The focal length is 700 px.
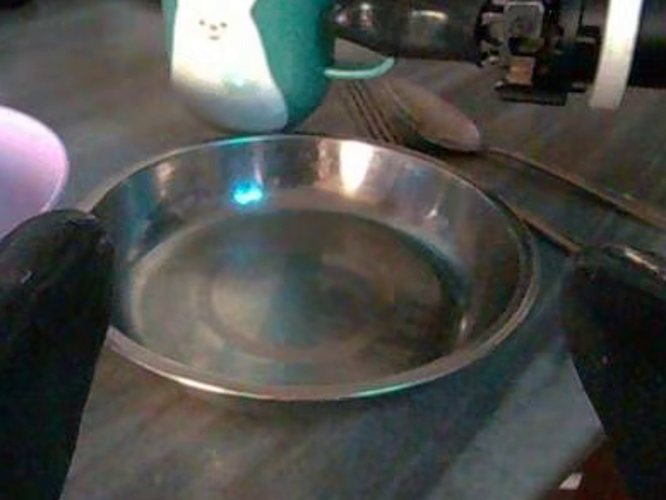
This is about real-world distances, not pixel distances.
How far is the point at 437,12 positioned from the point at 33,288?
8.65 inches

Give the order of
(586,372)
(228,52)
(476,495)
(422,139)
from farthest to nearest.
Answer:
(422,139) → (228,52) → (476,495) → (586,372)

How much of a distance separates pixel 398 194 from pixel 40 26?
385 mm

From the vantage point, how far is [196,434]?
0.647 ft

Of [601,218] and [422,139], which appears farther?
[422,139]

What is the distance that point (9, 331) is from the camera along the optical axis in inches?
2.68

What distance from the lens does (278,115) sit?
0.301 metres

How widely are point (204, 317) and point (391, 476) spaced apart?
8.2 cm

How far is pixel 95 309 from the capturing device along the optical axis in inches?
3.65

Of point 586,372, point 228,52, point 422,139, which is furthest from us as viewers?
point 422,139

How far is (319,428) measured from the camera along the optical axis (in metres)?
0.201

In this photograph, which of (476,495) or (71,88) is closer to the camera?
(476,495)

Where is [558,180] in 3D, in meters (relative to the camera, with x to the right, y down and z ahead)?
(0.108, -0.034, 0.338)

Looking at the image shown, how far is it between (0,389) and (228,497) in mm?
127

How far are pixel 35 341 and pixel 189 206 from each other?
20.1 centimetres

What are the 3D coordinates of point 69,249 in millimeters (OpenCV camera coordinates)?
(-33, 0, 84)

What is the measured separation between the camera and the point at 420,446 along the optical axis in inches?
7.88

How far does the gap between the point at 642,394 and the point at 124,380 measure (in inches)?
6.42

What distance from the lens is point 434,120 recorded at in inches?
14.61

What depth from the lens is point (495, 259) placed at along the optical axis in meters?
0.247

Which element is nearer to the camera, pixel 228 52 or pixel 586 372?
pixel 586 372

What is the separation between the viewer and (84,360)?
9.0 cm

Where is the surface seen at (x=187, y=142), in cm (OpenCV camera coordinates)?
(-7.6, -5.6, 35.6)
